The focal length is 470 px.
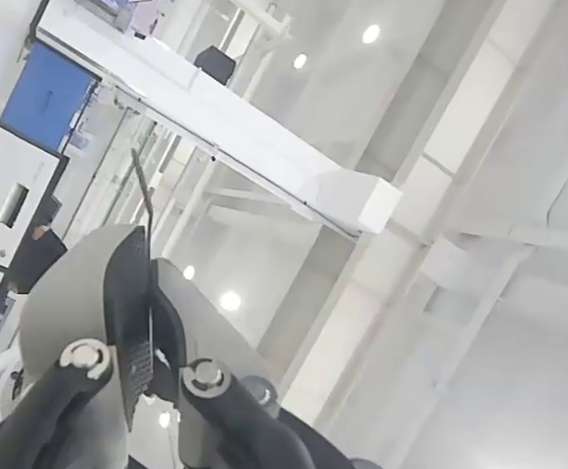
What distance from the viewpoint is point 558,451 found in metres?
2.820

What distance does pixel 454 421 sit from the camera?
3.314 metres

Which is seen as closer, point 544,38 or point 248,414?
point 248,414

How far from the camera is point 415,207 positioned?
4440mm

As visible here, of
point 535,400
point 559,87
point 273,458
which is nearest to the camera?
point 273,458

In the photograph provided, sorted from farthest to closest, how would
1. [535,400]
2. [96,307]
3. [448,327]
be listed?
1. [448,327]
2. [535,400]
3. [96,307]

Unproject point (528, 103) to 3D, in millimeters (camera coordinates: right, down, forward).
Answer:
(1927, -1082, 4521)

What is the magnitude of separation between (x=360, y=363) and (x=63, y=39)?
11.759ft

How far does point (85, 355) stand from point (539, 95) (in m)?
4.984

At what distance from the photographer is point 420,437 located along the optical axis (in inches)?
134.28

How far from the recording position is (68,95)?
3.793 m

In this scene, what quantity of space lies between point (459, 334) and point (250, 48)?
3832 millimetres

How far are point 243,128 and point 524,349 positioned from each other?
2.490m

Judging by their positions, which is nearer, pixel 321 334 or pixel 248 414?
pixel 248 414

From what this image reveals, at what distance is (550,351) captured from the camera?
10.360ft

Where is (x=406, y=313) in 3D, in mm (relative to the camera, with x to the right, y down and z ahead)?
(915, 634, 3942)

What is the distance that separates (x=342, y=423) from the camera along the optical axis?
3.770 metres

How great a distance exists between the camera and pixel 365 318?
408.3cm

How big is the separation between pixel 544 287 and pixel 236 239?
9.500ft

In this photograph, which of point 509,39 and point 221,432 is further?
point 509,39

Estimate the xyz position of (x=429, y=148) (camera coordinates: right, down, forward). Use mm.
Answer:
(1169, -725, 4405)

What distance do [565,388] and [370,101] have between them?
2893 mm

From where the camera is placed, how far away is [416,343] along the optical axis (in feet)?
12.493
